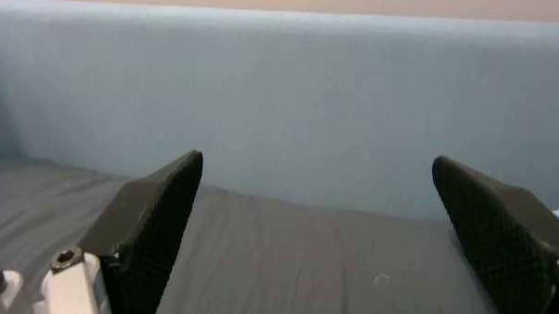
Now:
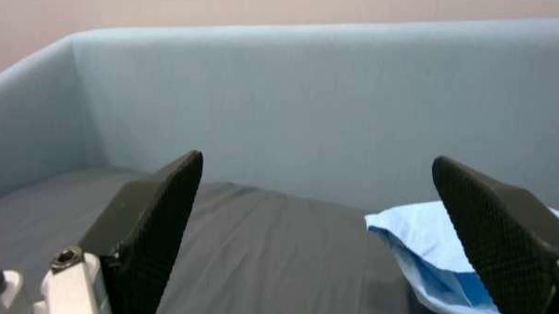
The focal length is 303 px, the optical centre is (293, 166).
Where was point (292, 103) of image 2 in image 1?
[236, 94]
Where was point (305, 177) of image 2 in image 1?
[250, 173]
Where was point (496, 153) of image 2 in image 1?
[439, 152]
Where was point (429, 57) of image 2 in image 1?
[376, 52]
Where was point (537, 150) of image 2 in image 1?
[475, 150]
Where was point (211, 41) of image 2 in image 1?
[147, 22]
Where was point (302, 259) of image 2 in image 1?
[235, 263]
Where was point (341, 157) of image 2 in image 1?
[287, 152]
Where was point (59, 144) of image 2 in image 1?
out of view
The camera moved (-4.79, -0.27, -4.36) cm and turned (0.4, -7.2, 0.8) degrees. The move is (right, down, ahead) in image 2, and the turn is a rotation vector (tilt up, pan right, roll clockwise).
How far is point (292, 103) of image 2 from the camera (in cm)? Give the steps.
Match in image 1: (236, 94)
Lens distortion: small, but non-square pixels can throw off triangulation
Depth by eye ~ 85.7 cm
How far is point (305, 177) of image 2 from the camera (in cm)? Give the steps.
Match in image 1: (250, 173)
Lens distortion: small
With the camera's turn undone = (250, 173) rotated by (-0.4, 7.2, -0.8) degrees = (288, 175)
Shift in x = 288 - 305 = -17 px
Pixels from centre = 288 - 293 = -5 px
Depth = (focal length * move right - pixels from centre * move ahead) / shift = (303 * (-4.79) - (-5) * (-4.36)) / (-17) = (-1451.37 - 21.8) / (-17) = -1473.17 / (-17) = 86.7 cm
